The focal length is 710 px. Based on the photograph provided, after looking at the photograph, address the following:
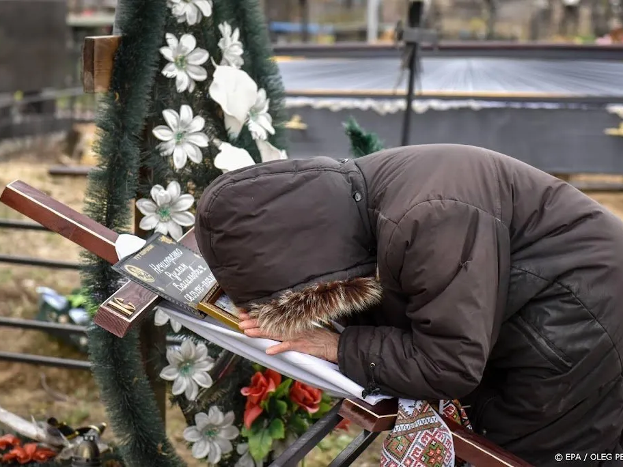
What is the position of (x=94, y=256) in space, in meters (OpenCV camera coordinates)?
(-0.61, 0.06, 2.00)

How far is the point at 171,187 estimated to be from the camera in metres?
2.09

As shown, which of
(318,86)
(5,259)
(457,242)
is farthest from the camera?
(318,86)

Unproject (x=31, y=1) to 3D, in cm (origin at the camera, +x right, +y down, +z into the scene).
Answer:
(-321, -266, 811)

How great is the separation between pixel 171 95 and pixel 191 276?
0.70 metres

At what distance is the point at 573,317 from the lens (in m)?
1.47

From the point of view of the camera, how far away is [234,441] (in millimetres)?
2181

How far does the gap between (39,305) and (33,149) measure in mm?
4949

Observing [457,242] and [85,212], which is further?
[85,212]

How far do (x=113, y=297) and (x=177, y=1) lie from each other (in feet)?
3.12

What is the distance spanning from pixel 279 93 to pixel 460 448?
1.37 metres

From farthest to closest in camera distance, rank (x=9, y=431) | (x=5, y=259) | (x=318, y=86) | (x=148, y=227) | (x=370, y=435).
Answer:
(x=318, y=86) → (x=5, y=259) → (x=9, y=431) → (x=148, y=227) → (x=370, y=435)

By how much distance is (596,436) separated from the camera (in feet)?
5.13

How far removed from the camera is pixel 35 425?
241cm

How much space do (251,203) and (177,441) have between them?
1887 mm

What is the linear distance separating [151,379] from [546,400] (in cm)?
122

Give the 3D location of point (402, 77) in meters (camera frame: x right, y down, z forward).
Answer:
(0.54, -0.93, 4.20)

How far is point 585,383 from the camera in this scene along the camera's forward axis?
4.92ft

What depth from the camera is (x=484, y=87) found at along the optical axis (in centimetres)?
503

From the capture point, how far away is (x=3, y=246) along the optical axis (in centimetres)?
547

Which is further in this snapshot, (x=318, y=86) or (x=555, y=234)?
(x=318, y=86)

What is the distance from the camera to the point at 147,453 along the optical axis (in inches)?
77.7

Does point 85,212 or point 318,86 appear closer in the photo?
point 85,212
